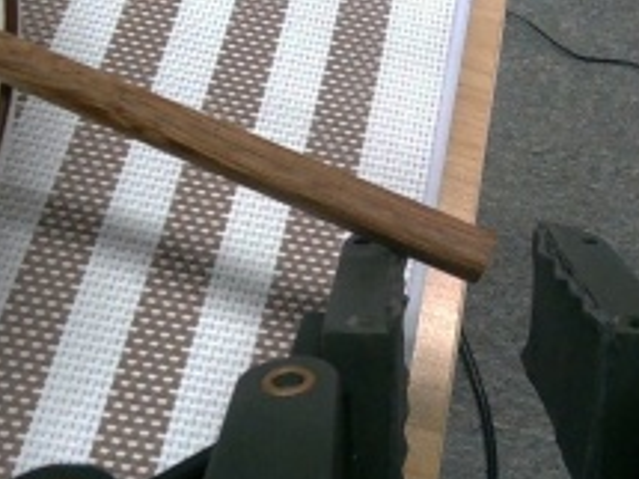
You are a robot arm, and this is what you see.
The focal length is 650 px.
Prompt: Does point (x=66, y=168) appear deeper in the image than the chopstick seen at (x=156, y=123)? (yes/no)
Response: Yes.

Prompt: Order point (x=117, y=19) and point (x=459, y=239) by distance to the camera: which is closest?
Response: Point (x=459, y=239).

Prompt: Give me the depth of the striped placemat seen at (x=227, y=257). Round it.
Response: 5 in.

